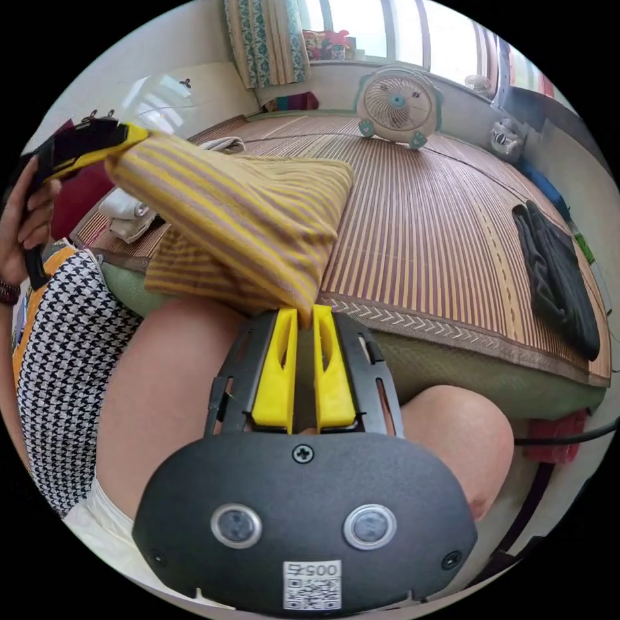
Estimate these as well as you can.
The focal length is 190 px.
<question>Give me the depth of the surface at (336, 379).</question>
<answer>Approx. 75 mm</answer>
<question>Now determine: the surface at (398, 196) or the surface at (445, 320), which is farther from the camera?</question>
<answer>The surface at (398, 196)</answer>
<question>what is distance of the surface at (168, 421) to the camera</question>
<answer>Approx. 105 mm</answer>
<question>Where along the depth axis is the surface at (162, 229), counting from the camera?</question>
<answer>Approx. 347 mm</answer>
